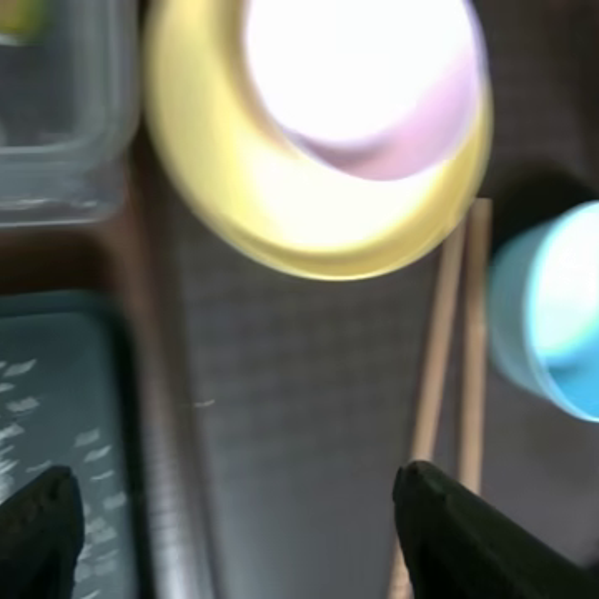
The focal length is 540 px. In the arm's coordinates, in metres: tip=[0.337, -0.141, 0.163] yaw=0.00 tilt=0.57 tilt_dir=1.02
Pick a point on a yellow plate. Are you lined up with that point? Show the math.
Yellow plate: pixel (331, 225)
Where the gripper would land: (115, 378)
Offset right in the image ≈ 0.112 m
Offset up in the image ≈ 0.079 m
Image right, in the arm's axes = (cos(yaw), sin(yaw)) = (cos(0.00), sin(0.00)) = (1.000, 0.000)
Image up, in the arm's axes = (-sin(yaw), cos(yaw)) = (0.000, 1.000)
Move = offset right * image right + offset up * image up = 0.112 * (1.000, 0.000) + 0.079 * (0.000, 1.000) = (0.112, 0.079) m
Target = tip + move = (0.337, -0.141) + (0.112, 0.079) = (0.449, -0.062) m
Distance to move = sqrt(0.112^2 + 0.079^2) = 0.137 m
Lined up (within 0.02 m)? 0.137 >= 0.02, so no
